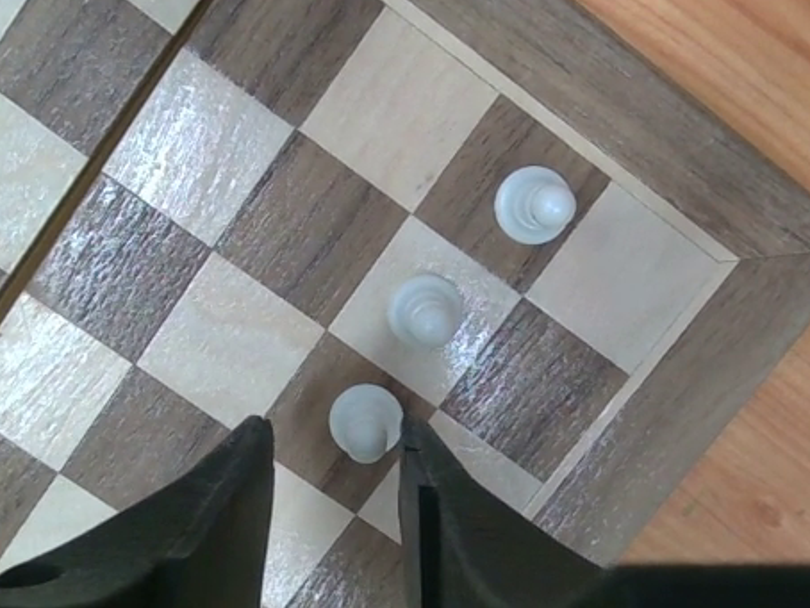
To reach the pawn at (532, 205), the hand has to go right.
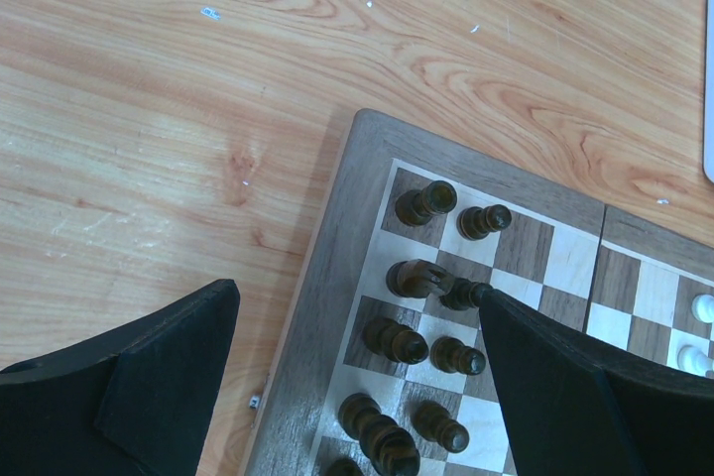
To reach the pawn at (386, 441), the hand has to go right.
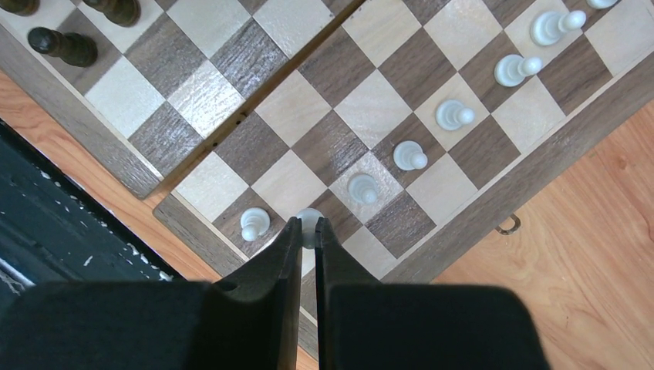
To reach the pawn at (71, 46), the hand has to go left.
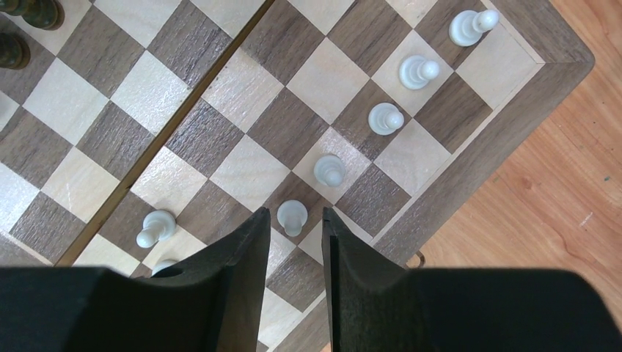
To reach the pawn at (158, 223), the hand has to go left.
